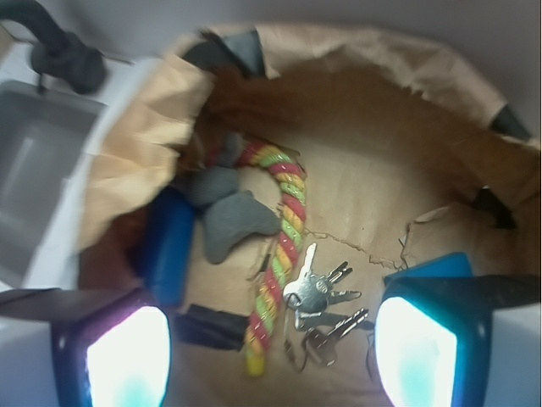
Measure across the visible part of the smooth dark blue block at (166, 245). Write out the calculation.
Actual size ≈ 3.2 cm
Edge pixels: (143, 242), (190, 250)
Size in the image = √((190 − 143)² + (250 − 242)²) = 48 px
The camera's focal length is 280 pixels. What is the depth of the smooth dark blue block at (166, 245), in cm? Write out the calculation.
Distance from the camera = focal length × actual size ÷ size in the image = 280 × 3.2 ÷ 48 = 18.7 cm
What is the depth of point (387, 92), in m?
0.167
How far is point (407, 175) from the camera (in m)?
0.222
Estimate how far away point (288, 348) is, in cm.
20.1
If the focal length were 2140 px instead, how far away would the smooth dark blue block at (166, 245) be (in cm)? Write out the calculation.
Distance from the camera = focal length × actual size ÷ size in the image = 2140 × 3.2 ÷ 48 = 142.7 cm
